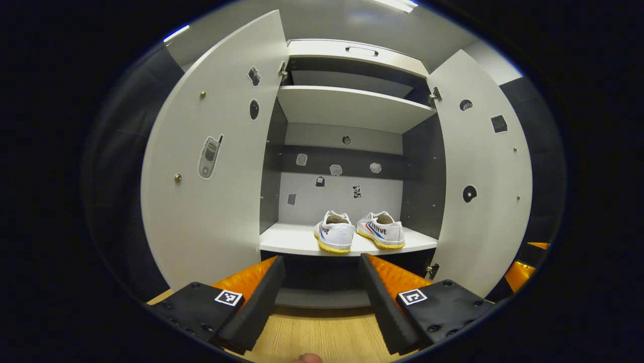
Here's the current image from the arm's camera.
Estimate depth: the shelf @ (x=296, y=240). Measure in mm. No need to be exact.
388
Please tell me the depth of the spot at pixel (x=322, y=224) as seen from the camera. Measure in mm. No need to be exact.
366
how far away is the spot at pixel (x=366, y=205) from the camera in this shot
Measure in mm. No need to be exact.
640
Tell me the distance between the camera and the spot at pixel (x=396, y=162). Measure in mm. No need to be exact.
635
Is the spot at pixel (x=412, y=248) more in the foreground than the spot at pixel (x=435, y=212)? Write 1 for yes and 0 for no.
1
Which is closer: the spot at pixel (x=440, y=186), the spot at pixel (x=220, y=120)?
spot at pixel (x=220, y=120)
